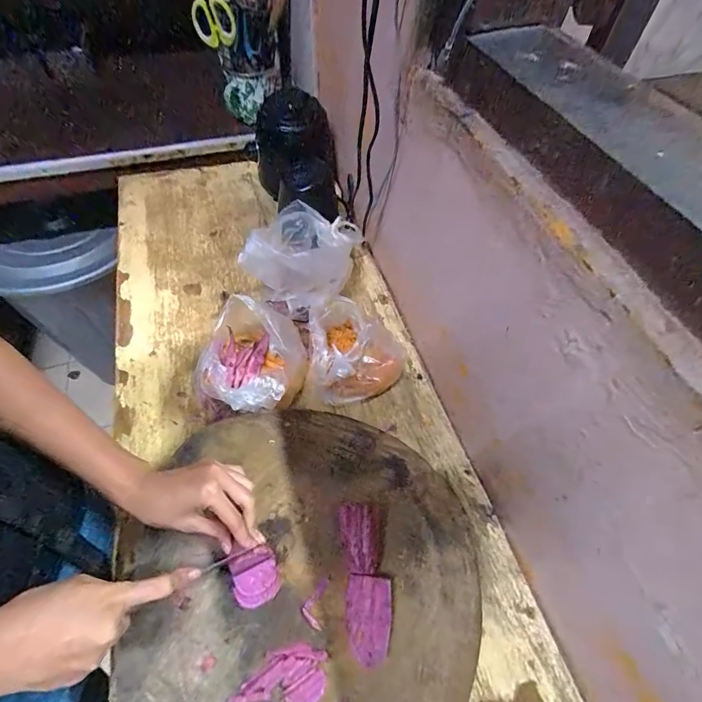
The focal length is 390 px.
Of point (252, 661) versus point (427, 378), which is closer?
point (252, 661)

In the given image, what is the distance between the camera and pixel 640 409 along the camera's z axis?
253mm

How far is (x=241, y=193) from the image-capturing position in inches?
31.21

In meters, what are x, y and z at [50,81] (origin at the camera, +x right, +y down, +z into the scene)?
(-0.537, -0.480, 0.703)

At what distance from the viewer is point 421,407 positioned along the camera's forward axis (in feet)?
1.850

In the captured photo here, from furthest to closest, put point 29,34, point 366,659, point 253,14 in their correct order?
point 253,14 > point 29,34 > point 366,659

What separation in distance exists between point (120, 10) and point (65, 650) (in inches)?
36.51

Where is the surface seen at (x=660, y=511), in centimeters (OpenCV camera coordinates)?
(20.5, 10.6, 26.0)

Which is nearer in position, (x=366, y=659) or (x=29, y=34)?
(x=366, y=659)

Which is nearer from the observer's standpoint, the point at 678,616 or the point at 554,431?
the point at 678,616

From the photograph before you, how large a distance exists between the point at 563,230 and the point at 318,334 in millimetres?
331

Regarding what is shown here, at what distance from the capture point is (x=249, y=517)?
0.385 meters

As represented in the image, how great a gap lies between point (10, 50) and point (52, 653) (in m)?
0.909

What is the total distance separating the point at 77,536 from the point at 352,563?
26.6 cm

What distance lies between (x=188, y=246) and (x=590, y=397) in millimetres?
668

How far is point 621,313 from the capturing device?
0.818 feet

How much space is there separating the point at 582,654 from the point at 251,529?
342 millimetres

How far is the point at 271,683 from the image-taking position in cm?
34.5

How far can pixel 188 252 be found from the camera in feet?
2.321

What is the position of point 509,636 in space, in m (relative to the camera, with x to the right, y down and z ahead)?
(0.168, 0.303, 0.417)

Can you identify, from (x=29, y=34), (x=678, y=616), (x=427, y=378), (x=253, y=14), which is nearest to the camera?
(x=678, y=616)

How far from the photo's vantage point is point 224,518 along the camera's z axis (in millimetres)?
368

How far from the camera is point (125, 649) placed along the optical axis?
1.162 feet
